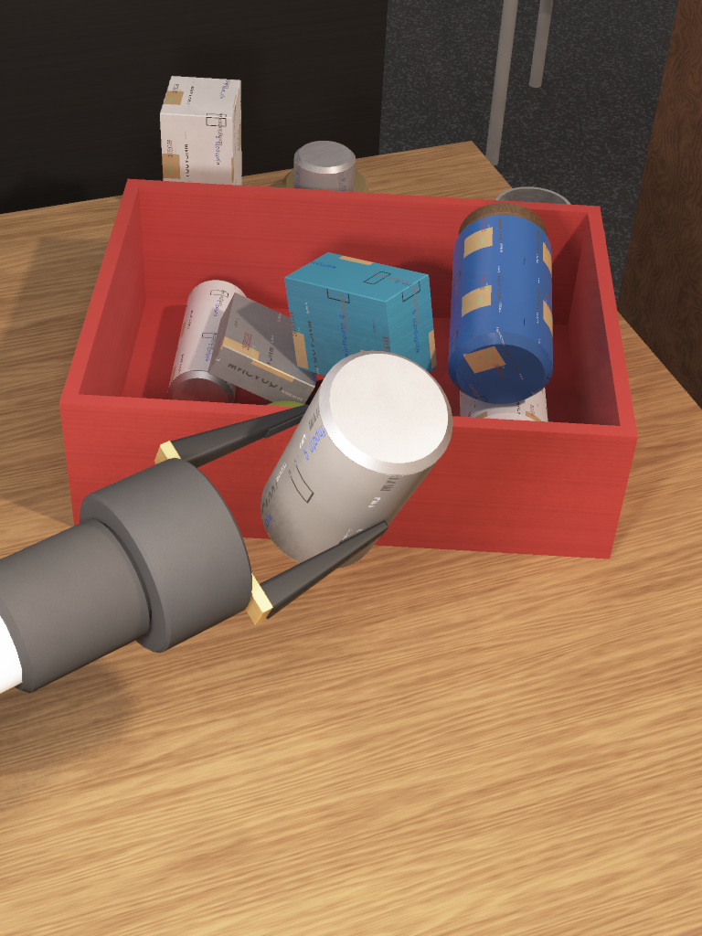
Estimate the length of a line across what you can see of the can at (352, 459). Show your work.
Physical span ≈ 6.3 cm
Endpoints: (301, 421), (406, 500)
Apparent span = √((406 − 301)² + (500 − 421)²) = 131 px
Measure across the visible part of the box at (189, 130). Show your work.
Physical span ≈ 7.6 cm
Endpoints: (161, 130), (240, 130)
Apparent span = 240 − 161 = 79 px
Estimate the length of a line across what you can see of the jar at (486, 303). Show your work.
Physical span ≈ 7.4 cm
Endpoints: (452, 303), (551, 303)
Apparent span = 551 − 452 = 99 px
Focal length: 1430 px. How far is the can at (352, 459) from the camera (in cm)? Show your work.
Distance = focal length × physical span ÷ apparent span = 1430 × 6.3 ÷ 131 = 68.8 cm
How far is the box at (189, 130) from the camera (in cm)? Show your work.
Distance = focal length × physical span ÷ apparent span = 1430 × 7.6 ÷ 79 = 137.6 cm
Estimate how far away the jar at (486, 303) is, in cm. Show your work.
Distance = focal length × physical span ÷ apparent span = 1430 × 7.4 ÷ 99 = 106.9 cm
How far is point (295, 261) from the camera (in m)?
1.25
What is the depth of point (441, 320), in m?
1.28
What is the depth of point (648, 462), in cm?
115.1
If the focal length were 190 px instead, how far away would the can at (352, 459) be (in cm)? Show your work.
Distance = focal length × physical span ÷ apparent span = 190 × 6.3 ÷ 131 = 9.1 cm
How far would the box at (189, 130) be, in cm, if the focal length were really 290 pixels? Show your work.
Distance = focal length × physical span ÷ apparent span = 290 × 7.6 ÷ 79 = 27.9 cm
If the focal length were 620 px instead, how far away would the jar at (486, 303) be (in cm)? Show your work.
Distance = focal length × physical span ÷ apparent span = 620 × 7.4 ÷ 99 = 46.3 cm
